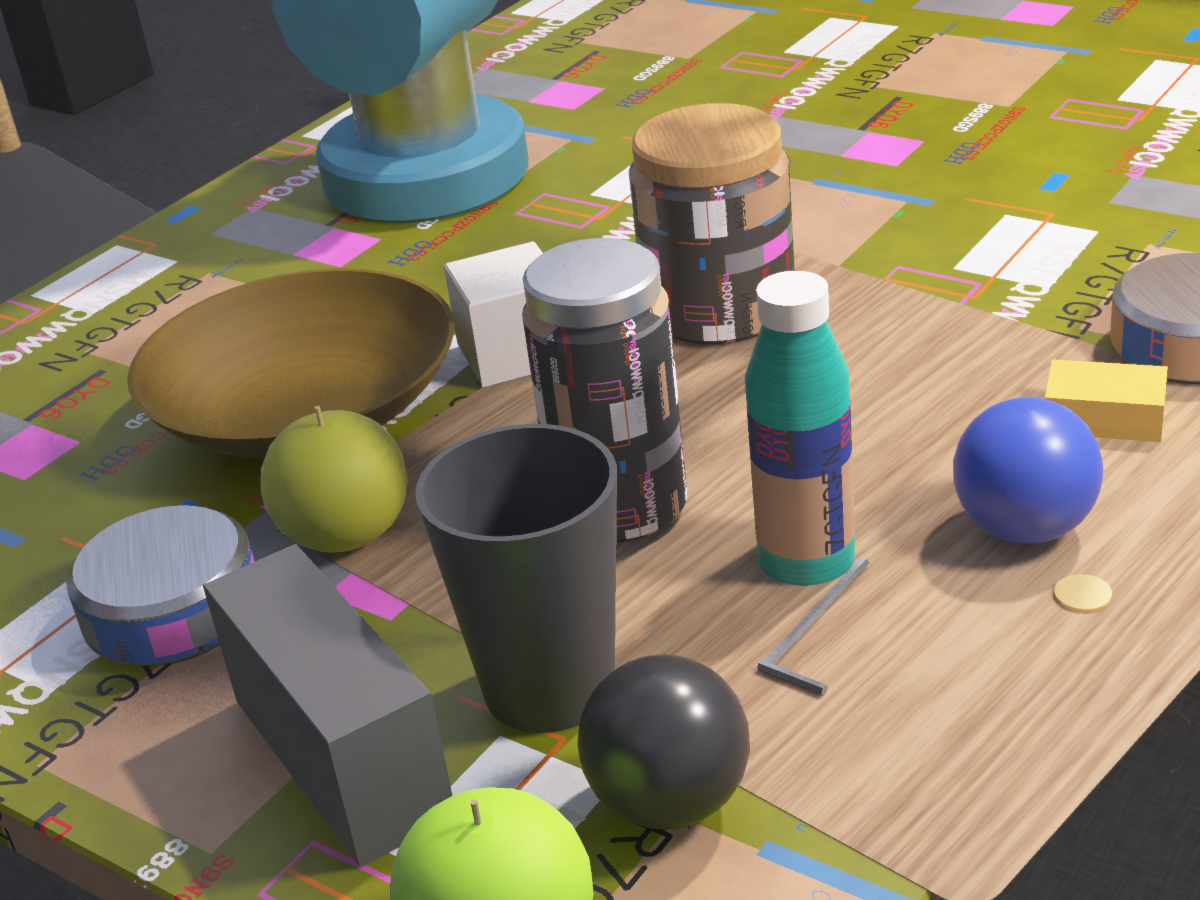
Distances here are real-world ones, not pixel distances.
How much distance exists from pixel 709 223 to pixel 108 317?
15.66 inches

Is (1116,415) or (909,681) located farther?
(1116,415)

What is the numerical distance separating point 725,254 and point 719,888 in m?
0.398

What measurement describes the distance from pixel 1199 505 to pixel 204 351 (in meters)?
0.542

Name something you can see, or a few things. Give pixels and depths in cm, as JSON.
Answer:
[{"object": "hex key", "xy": [801, 629], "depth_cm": 77.8}, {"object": "bottle", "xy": [800, 435], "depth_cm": 76.3}]

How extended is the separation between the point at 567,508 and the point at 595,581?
0.177ft

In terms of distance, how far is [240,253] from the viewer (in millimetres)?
1157

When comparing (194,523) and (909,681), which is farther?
(194,523)

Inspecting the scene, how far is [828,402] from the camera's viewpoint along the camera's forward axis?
29.82 inches

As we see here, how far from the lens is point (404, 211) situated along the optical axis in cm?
115.9

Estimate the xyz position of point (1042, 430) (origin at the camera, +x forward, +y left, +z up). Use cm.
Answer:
(78.0, -19.5, 0.9)

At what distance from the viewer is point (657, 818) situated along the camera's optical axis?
66.5 centimetres

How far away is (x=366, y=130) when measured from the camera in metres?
1.173

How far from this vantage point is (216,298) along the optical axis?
3.341ft

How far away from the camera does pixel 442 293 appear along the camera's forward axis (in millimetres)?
1081

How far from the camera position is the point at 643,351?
0.793m

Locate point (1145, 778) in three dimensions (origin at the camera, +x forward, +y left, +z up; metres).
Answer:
(1.614, -0.497, -0.299)
